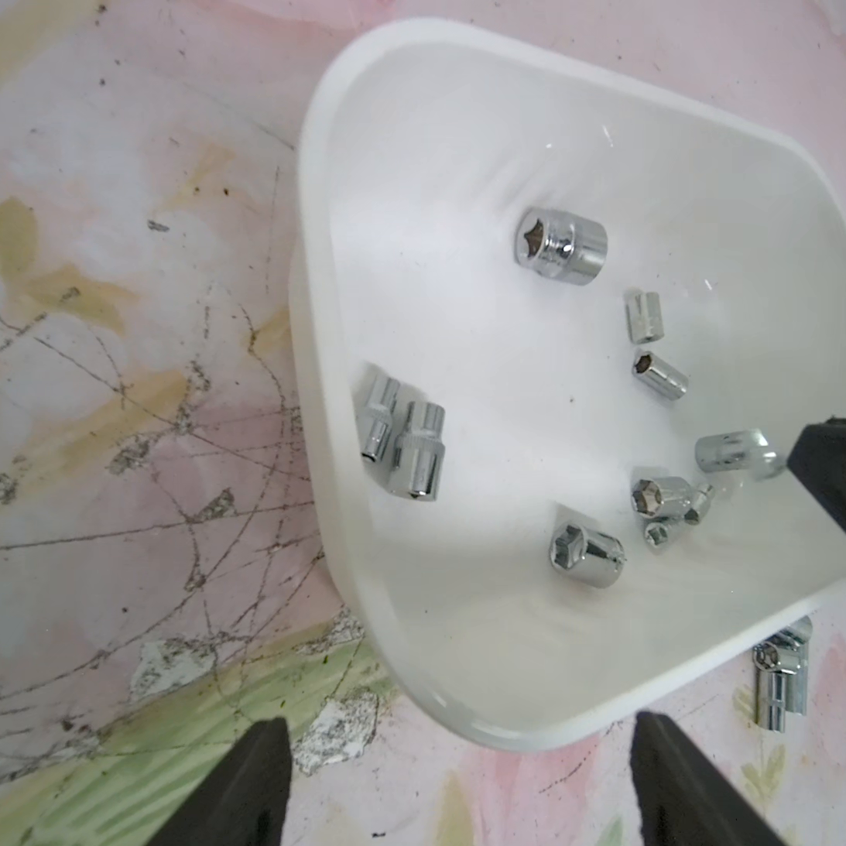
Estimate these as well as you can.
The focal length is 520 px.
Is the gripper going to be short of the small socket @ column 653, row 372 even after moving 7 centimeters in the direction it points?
yep
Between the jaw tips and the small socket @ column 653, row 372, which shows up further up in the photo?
the small socket @ column 653, row 372
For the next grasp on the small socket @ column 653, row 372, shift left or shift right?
right
